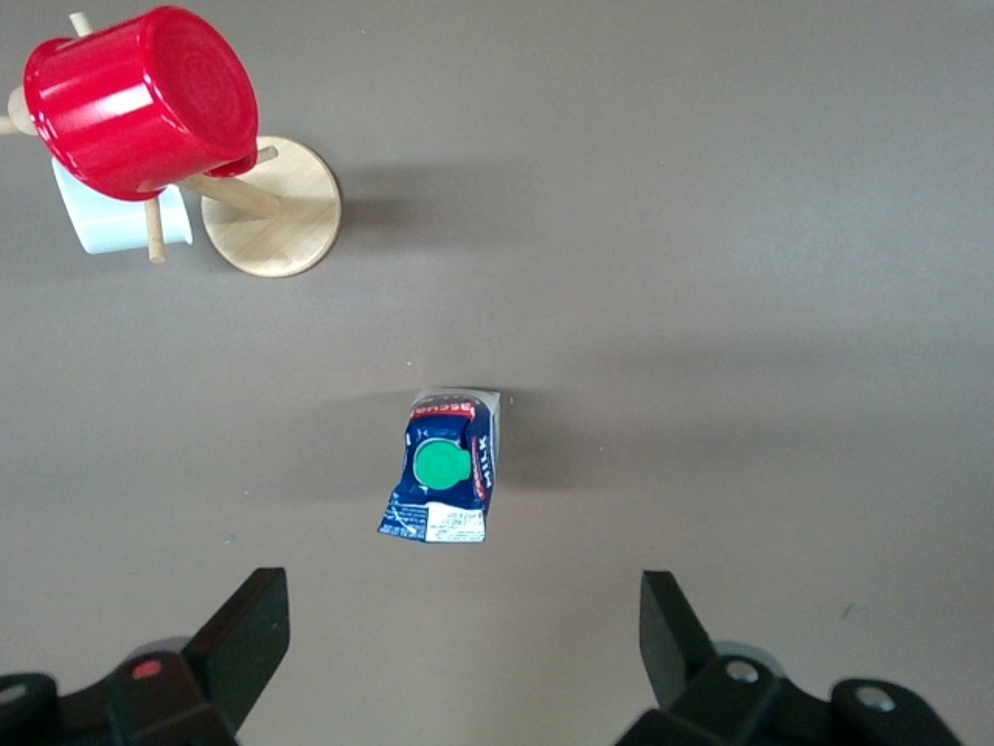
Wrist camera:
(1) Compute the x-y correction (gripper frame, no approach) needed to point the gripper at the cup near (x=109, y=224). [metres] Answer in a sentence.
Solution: Move 0.243 meters to the left and 0.142 meters up.
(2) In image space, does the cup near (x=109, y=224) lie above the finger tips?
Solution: Yes.
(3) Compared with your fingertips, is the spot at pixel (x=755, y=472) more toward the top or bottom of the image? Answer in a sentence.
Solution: The spot at pixel (x=755, y=472) is closer to the top edge than the fingertips.
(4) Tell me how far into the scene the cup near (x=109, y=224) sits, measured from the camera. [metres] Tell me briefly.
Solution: 0.385 meters.
